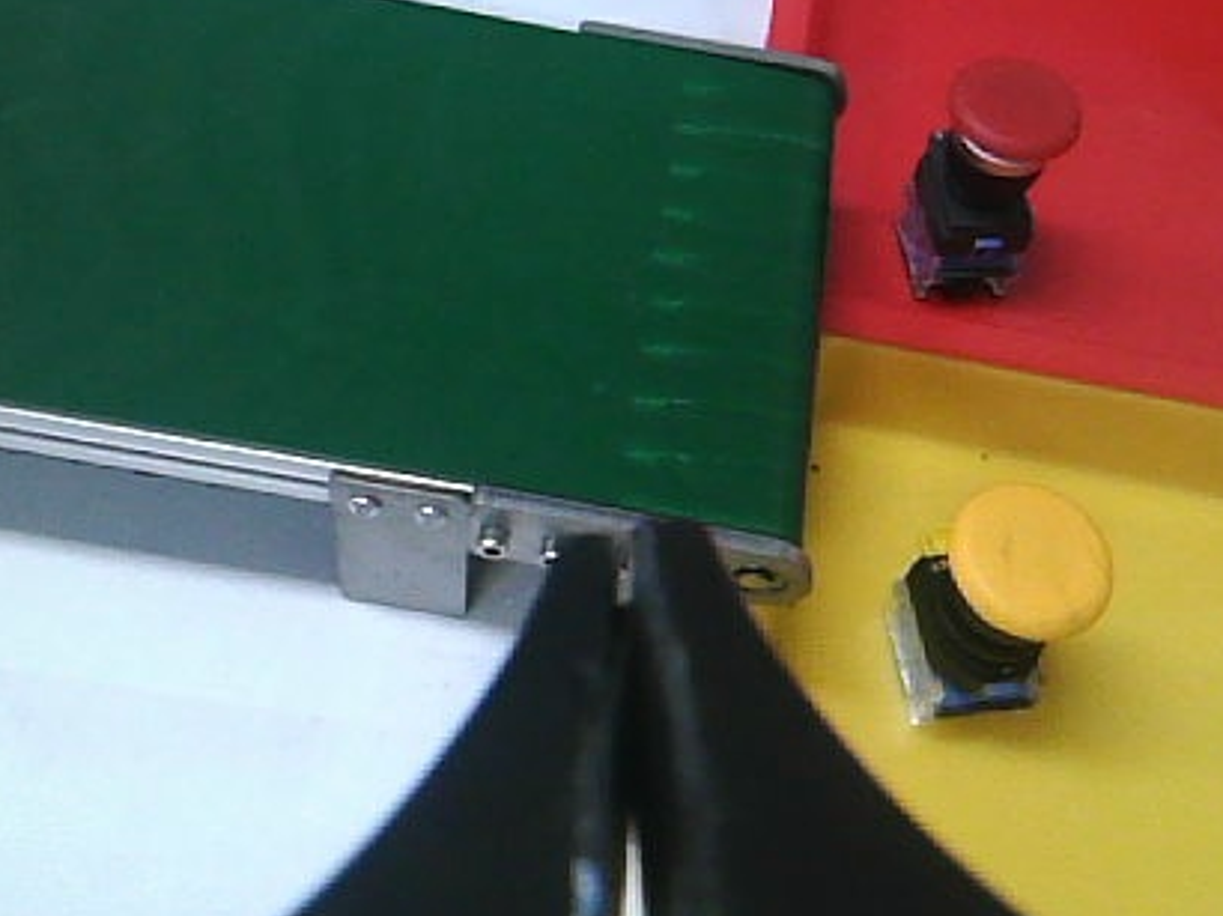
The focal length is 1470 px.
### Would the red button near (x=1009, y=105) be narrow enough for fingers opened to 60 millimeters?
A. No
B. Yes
B. Yes

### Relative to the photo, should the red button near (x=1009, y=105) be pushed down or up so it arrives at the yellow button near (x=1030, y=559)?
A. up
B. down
B. down

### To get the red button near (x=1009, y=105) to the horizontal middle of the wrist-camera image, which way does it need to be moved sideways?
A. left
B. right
A. left

